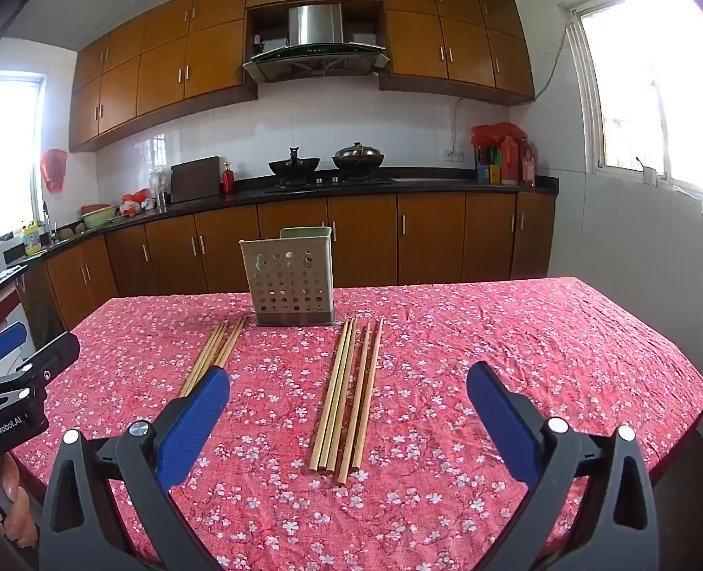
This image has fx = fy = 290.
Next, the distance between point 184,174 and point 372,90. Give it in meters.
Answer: 1.52 m
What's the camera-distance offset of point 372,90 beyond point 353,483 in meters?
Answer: 1.53 m
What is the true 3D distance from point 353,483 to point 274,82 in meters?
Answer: 2.26 m
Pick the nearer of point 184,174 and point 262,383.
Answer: point 262,383
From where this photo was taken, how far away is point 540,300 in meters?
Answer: 0.49 m
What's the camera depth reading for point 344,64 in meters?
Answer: 1.46 m
